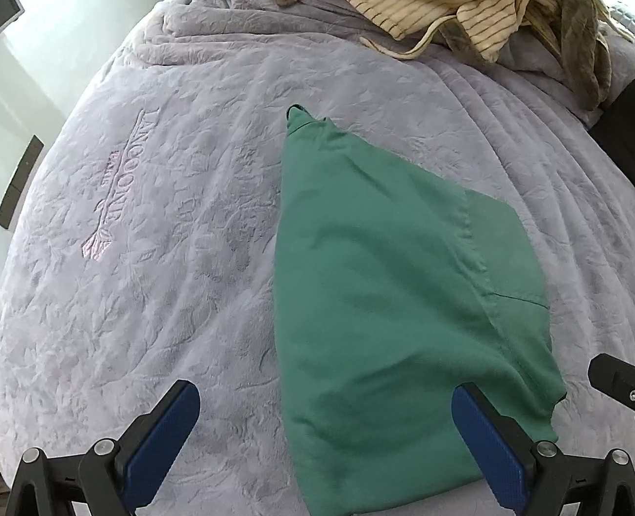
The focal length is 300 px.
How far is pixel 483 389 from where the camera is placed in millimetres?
203

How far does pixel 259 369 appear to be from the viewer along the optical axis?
0.24m

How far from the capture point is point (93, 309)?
0.27m

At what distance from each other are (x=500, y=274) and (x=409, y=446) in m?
0.17

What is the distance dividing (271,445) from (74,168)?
0.47m

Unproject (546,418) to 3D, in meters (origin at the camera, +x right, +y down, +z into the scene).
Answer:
(0.210, 0.138, 0.187)

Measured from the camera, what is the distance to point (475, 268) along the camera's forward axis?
0.24m

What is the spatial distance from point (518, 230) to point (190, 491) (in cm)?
40.6

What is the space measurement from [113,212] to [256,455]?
12.76 inches

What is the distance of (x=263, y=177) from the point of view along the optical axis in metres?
0.33

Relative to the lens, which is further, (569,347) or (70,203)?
(70,203)

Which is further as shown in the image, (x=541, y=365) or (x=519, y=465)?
(x=541, y=365)

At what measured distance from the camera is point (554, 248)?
0.29m

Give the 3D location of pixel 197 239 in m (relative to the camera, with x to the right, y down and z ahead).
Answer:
(-0.123, -0.021, 0.298)

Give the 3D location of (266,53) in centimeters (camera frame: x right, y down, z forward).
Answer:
(-9.2, -37.8, 46.1)

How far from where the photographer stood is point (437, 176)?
0.912ft

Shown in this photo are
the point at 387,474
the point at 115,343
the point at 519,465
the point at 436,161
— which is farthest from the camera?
the point at 436,161

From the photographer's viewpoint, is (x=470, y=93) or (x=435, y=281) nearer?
(x=435, y=281)

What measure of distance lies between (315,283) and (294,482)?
0.17m

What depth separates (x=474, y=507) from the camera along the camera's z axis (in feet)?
0.57

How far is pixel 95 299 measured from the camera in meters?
0.27

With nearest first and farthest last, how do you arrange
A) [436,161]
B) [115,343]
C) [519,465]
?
1. [519,465]
2. [115,343]
3. [436,161]

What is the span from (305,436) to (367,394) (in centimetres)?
5.2
